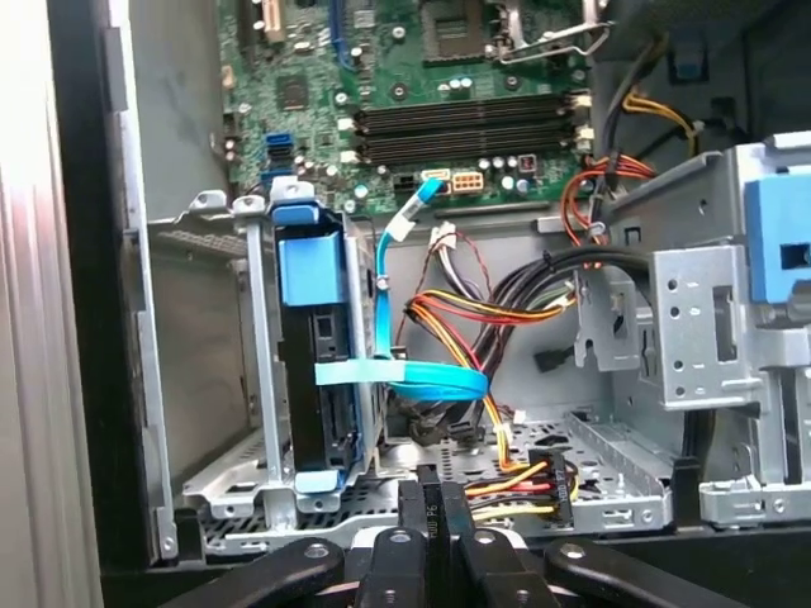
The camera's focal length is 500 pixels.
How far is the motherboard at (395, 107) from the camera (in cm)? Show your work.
Physical size ≈ 23.7 cm
Endpoints: (226, 107), (584, 107)
Size in pixels = 584 − 226 = 358 px
Depth = focal length × physical size ÷ size in pixels = 500 × 23.7 ÷ 358 = 33.1 cm
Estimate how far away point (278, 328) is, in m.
0.21
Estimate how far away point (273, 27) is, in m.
0.33
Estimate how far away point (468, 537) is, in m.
0.11
